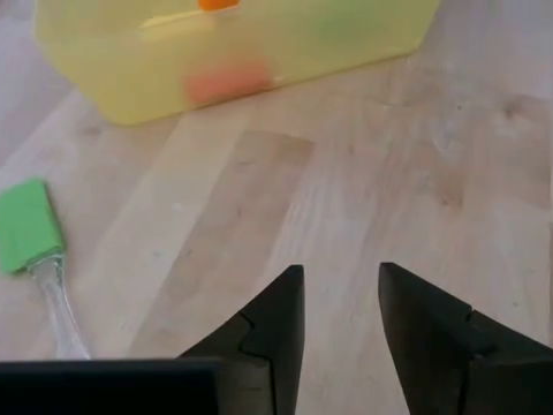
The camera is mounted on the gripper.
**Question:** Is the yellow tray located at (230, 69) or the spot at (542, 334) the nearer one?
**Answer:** spot at (542, 334)

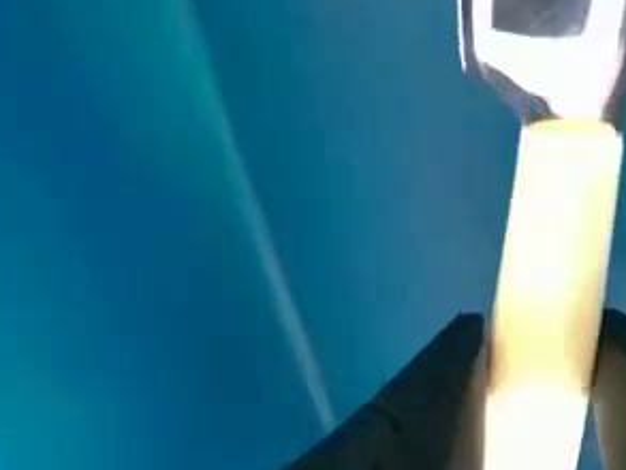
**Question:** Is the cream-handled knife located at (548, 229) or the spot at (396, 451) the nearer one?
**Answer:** spot at (396, 451)

